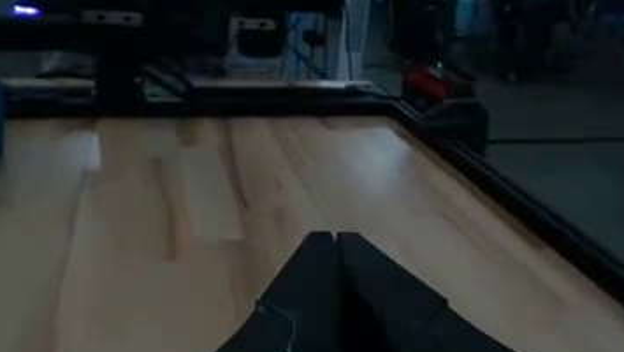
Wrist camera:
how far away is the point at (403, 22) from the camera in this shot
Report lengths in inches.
187.7 inches
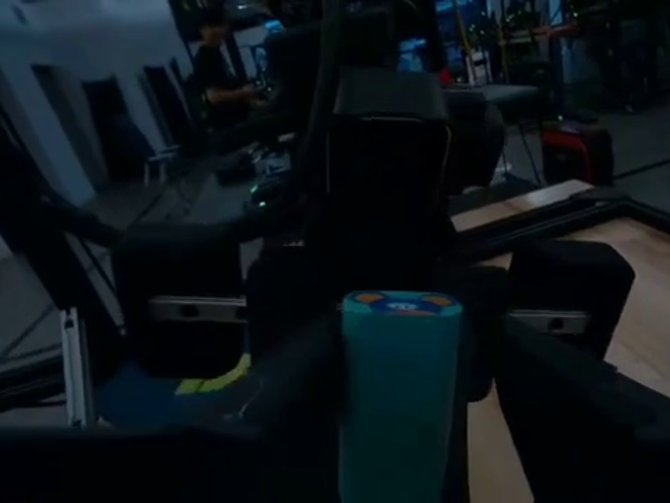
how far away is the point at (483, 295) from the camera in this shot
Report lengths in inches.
5.9 inches
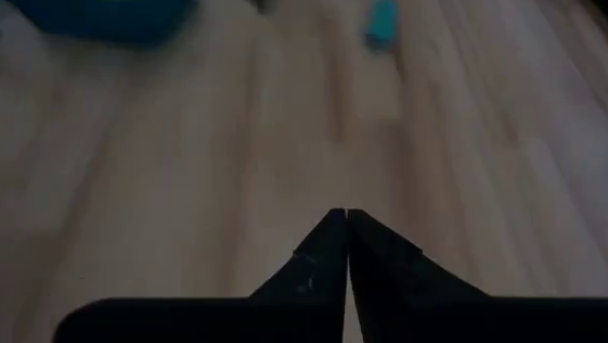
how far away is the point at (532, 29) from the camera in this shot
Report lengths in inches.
14.5 inches
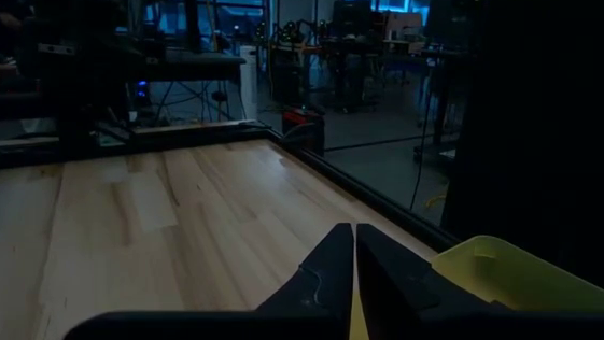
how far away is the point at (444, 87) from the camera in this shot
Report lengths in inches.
123.6 inches
